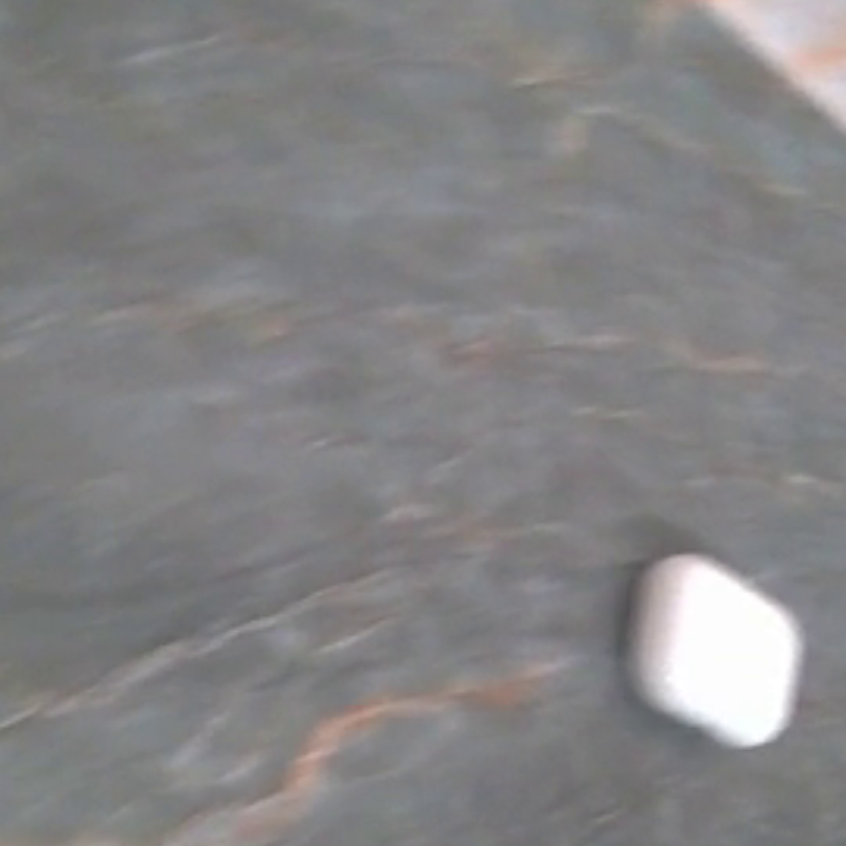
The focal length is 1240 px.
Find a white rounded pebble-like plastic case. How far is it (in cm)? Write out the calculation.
Location: (715, 653)
Edges: (683, 719), (747, 583)
Size in pixels = √((747 - 683)² + (719 - 583)²) = 150 px
Actual size ≈ 4.3 cm
Distance from the camera = focal length · actual size / size in pixels = 1240 · 4.3 / 150 = 35.5 cm
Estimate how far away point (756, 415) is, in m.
0.401
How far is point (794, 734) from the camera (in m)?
0.389
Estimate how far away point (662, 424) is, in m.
0.368
